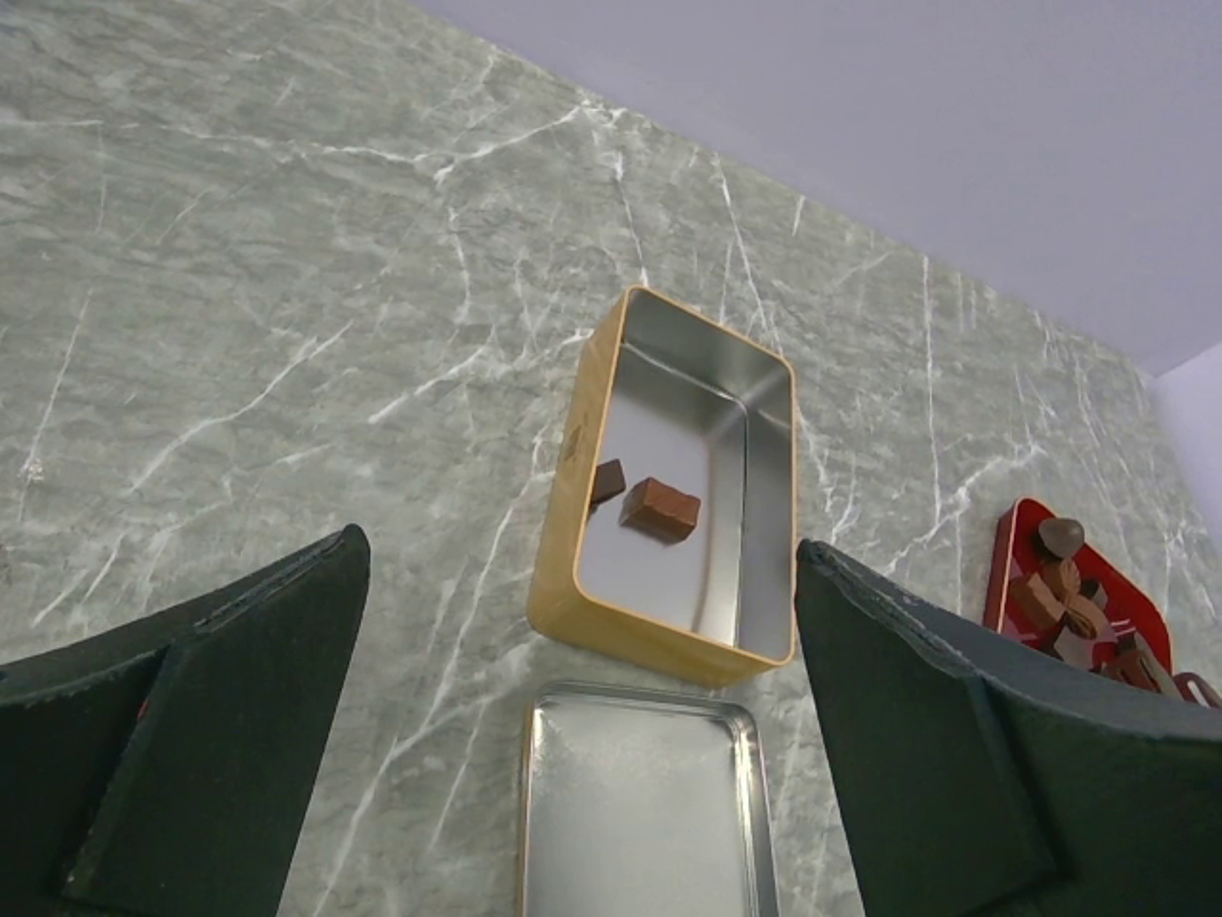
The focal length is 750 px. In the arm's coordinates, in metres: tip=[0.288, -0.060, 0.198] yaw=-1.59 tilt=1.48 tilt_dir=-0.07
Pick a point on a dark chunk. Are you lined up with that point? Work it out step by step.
Dark chunk: at (659, 511)
Where the gripper would land if lowered straight down: (365, 740)
Gap right in the image ≈ 0.124 m
Gap up in the image ≈ 0.125 m
Image right, in the arm's axes = (cos(yaw), sin(yaw)) = (cos(-1.59), sin(-1.59)) = (-0.019, -1.000)
Image up, in the arm's axes = (-sin(yaw), cos(yaw)) = (1.000, -0.019)
Move = gap right * image right + gap up * image up = 0.124 * (-0.019, -1.000) + 0.125 * (1.000, -0.019) = (0.123, -0.126) m
Target = tip + move = (0.288, -0.060) + (0.123, -0.126) = (0.411, -0.186) m
Distance to move = sqrt(0.123^2 + (-0.126)^2) = 0.176 m
Lined up (within 0.02 m)? 0.176 >= 0.02, so no
